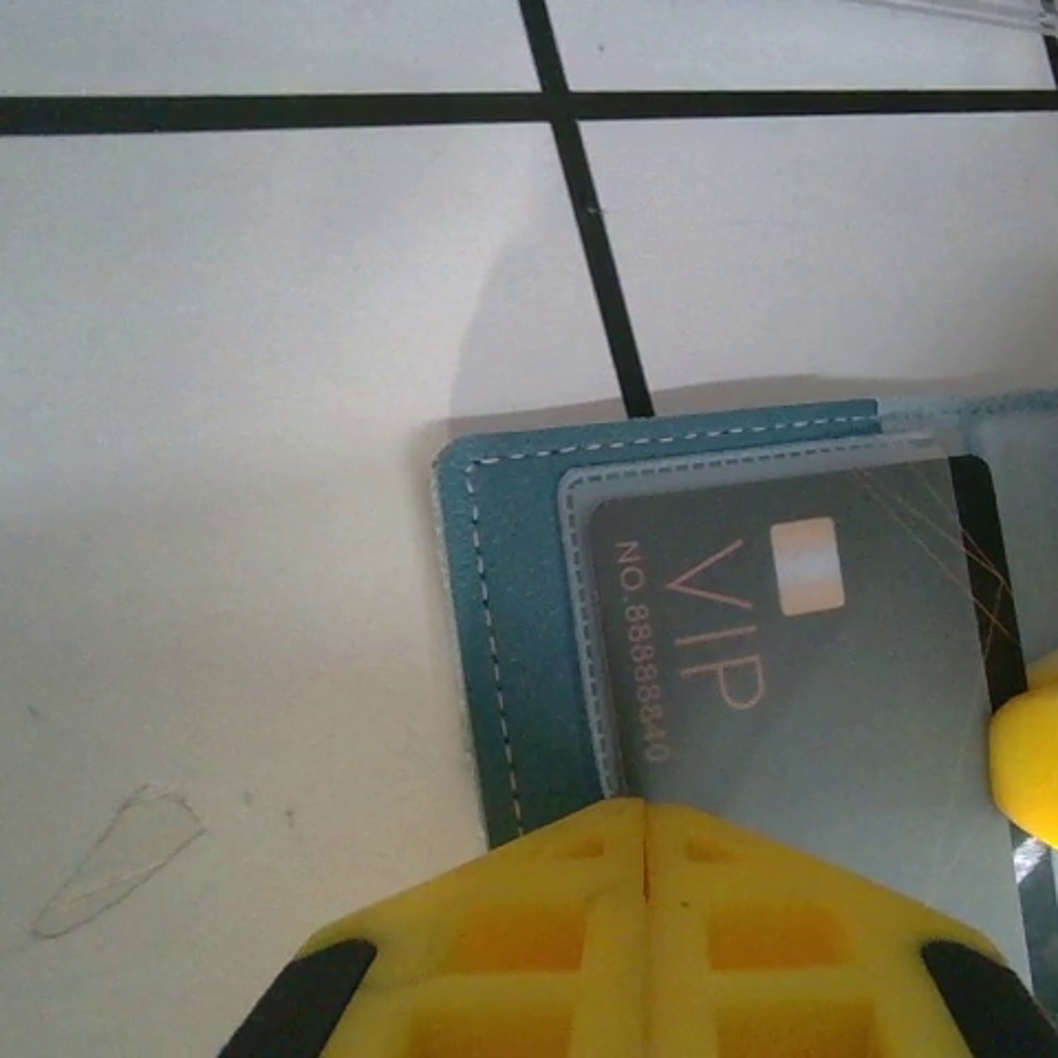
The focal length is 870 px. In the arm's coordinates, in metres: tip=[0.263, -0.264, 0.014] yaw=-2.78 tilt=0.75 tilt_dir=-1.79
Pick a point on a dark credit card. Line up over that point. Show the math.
Dark credit card: pixel (803, 662)
Going straight down, the gripper lands at: (605, 839)
Error right in the picture ~ 0.021 m
Error up in the picture ~ 0.020 m
Picture right, in the arm's axes = (cos(yaw), sin(yaw)) = (cos(-2.78), sin(-2.78)) = (-0.935, -0.354)
Picture up, in the arm's axes = (-sin(yaw), cos(yaw)) = (0.354, -0.935)
Move = error right * picture right + error up * picture up = 0.021 * (-0.935, -0.354) + 0.020 * (0.354, -0.935) = (-0.013, -0.026) m
Target = tip + move = (0.263, -0.264) + (-0.013, -0.026) = (0.250, -0.290) m
Length of the move = sqrt((-0.013)**2 + (-0.026)**2) = 0.029 m
Lined up before the move (within 0.02 m)? 0.029 >= 0.02, so no
